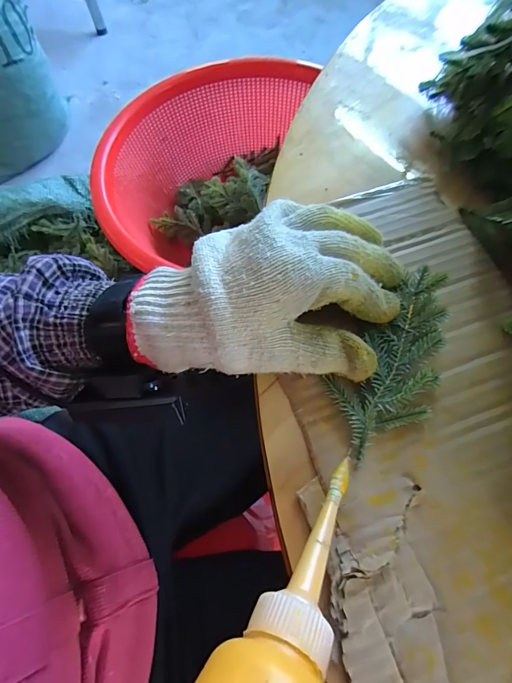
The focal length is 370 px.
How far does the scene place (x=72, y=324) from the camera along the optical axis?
23.0 centimetres

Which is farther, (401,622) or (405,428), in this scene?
(405,428)

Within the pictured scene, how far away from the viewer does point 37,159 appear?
4.094ft

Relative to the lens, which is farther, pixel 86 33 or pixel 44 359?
pixel 86 33

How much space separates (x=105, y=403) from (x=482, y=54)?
0.366 meters

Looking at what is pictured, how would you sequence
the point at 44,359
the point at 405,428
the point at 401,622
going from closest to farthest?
the point at 401,622, the point at 405,428, the point at 44,359

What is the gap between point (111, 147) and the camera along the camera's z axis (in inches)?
20.88

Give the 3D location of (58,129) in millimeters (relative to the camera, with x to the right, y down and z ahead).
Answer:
(-678, -729, 1283)

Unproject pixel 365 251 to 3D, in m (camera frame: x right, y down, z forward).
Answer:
(0.067, -0.055, 0.228)

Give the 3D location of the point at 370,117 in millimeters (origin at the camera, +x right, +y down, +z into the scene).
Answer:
(101, -198, 330)

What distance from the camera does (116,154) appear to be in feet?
1.781

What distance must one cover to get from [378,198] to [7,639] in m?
0.355

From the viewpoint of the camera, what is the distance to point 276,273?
19.6 centimetres

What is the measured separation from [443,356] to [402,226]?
10.3 centimetres

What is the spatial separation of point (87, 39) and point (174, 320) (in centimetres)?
187.2

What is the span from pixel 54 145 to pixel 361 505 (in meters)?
1.492

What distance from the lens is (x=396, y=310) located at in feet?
0.759

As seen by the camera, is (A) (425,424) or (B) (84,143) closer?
(A) (425,424)

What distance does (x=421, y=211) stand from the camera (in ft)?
0.920

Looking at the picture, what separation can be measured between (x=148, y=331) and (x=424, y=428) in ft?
0.559

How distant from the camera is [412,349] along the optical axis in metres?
0.226

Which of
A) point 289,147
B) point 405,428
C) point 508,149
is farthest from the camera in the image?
point 289,147

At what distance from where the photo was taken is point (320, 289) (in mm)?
201
